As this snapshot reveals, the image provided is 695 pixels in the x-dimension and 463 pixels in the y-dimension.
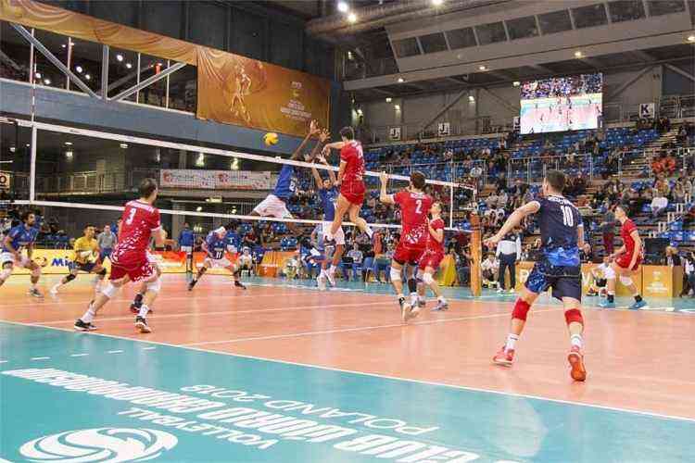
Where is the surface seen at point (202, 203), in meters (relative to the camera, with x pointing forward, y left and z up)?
(36.47, 7.82, 1.52)

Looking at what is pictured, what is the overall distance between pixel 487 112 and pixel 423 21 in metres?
6.48

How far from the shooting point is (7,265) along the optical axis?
38.5 ft

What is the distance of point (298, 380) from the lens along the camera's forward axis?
4.73 m

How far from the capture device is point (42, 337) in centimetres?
674

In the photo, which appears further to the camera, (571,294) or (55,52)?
(55,52)

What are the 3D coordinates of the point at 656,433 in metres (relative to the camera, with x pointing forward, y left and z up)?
(3.48, -1.59, -1.04)

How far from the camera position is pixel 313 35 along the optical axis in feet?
114

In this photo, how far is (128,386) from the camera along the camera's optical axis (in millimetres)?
4367

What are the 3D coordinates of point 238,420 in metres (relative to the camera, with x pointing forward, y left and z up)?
(3.54, 0.57, -0.99)

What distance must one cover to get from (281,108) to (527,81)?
493 inches

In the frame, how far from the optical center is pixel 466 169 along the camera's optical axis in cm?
3175

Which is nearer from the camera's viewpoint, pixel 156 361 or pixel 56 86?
pixel 156 361

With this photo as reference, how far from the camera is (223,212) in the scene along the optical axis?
123 ft

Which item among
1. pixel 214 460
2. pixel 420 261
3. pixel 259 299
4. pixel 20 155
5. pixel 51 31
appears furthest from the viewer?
pixel 20 155

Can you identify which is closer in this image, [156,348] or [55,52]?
[156,348]

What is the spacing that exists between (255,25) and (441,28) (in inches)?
381

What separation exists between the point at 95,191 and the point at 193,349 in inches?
1318

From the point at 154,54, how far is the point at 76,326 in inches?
951

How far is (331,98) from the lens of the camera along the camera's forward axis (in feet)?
123

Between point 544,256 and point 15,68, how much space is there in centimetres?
2698

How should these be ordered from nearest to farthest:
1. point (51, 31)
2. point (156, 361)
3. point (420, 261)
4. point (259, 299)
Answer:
point (156, 361), point (420, 261), point (259, 299), point (51, 31)

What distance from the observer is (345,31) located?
33438 millimetres
